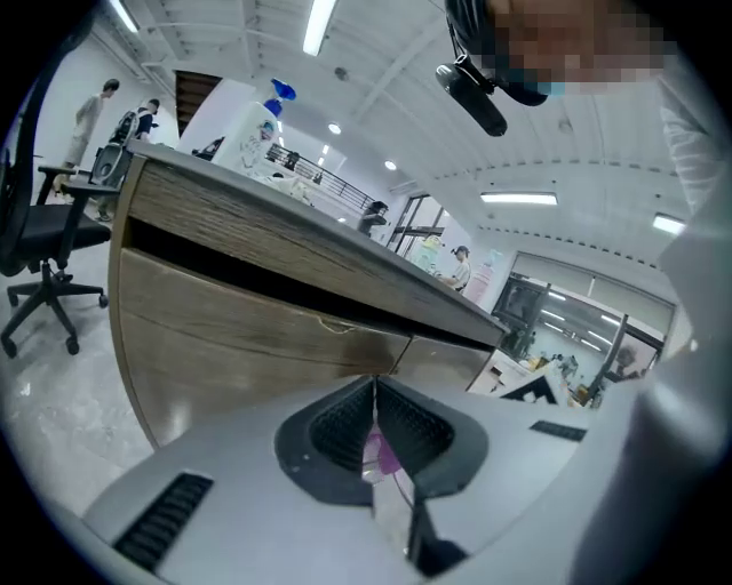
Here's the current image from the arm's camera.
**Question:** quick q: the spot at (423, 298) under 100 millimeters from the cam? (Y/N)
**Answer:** N.

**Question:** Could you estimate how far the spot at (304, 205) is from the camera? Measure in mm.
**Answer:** 133 millimeters.

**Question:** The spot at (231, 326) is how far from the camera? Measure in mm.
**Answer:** 143 millimeters.

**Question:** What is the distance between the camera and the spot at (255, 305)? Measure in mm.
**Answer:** 148 millimeters.

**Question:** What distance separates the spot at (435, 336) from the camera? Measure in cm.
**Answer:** 28.9 centimeters.

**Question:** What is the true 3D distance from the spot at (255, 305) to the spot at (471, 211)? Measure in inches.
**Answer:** 174.9 inches.

